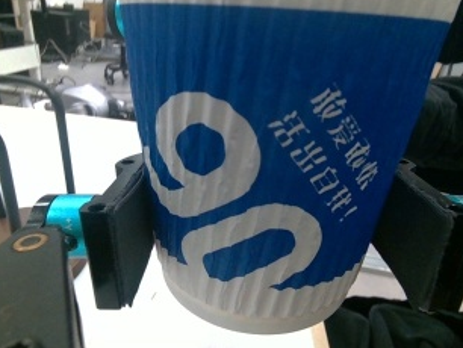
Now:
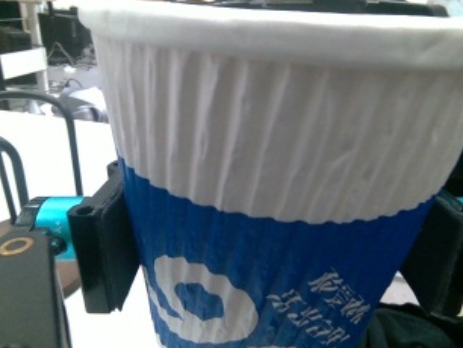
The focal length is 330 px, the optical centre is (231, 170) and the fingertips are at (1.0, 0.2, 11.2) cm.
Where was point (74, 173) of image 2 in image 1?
[65, 168]
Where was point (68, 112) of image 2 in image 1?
[59, 100]
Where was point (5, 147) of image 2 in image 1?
out of view
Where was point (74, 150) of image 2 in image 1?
[65, 141]
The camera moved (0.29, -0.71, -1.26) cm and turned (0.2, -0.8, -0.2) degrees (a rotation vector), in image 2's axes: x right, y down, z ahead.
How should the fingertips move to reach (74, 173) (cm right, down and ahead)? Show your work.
Same point in image 1: (65, 168)
Lens distortion: small
Corrected for the turn = (65, 168) rotated by (-0.2, 0.8, 0.2) degrees = (71, 169)
Shift in y = 169 - 173 = -4 px, too small to triangulate
Depth ≈ 26.1 cm
Right of the camera = (x - centre x) * depth / focal length = (74 - 231) * 26.1 / 330 = -12.4 cm
Down from the camera = (y - centre y) * depth / focal length = (173 - 170) * 26.1 / 330 = 0.2 cm
Offset = (right, down, depth) - fingertips = (-12.4, 0.2, 26.1) - (1.0, 0.2, 11.2) = (-13.4, 0.0, 14.9) cm
If I closed now, would that point be between the fingertips? no
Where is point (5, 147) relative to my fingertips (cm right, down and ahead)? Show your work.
Same point in image 1: out of view, so can't triangulate
Depth ≈ 17.6 cm
Right of the camera ≈ -12.2 cm
Down from the camera ≈ -1.3 cm
Offset = (right, down, depth) - fingertips = (-12.2, -1.3, 17.6) - (1.0, 0.2, 11.2) = (-13.2, -1.5, 6.4) cm
If I closed now, would that point be between the fingertips? no
